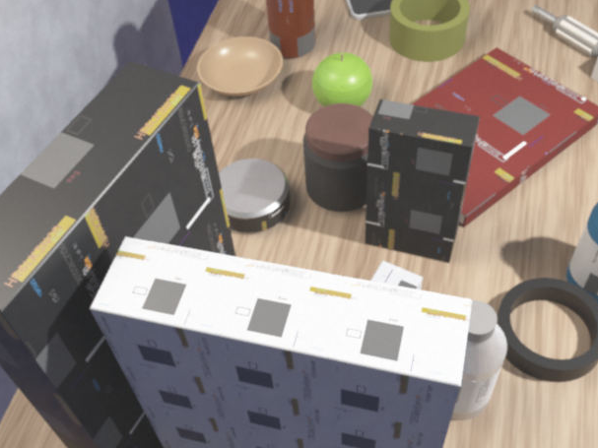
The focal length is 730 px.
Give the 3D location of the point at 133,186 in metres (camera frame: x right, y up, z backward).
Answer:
(-0.101, 0.023, -0.438)

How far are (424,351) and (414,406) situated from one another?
3.7cm

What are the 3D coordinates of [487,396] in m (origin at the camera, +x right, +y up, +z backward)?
(0.159, -0.146, -0.619)

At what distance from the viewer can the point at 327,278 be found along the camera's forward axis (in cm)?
40.0

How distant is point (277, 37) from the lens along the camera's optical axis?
3.066 feet

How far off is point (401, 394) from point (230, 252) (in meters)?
0.259

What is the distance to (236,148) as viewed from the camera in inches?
34.02

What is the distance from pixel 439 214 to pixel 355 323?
0.333 metres

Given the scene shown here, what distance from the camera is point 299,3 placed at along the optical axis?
89.0 cm

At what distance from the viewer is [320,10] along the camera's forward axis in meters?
1.021

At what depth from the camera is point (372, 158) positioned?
26.02 inches

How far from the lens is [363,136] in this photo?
732 millimetres

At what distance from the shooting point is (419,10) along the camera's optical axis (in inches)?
38.62

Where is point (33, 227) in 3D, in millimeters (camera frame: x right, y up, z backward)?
(-148, -2, -399)

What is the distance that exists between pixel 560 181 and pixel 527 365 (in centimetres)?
24.2

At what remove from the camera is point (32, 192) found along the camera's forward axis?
1.363 ft
